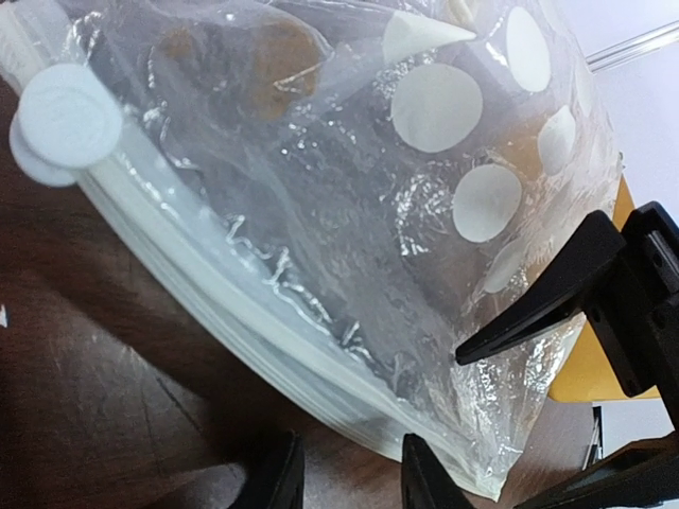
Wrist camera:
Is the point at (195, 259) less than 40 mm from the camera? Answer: No
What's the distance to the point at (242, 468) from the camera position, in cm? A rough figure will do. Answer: Roughly 8 cm from the viewpoint.
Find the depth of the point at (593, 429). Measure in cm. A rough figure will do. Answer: The depth is 51 cm.
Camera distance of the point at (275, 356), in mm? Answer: That's 94 mm.
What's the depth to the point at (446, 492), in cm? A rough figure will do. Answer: 6 cm, roughly.
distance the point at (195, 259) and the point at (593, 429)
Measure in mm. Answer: Roughly 723 mm in a straight line.
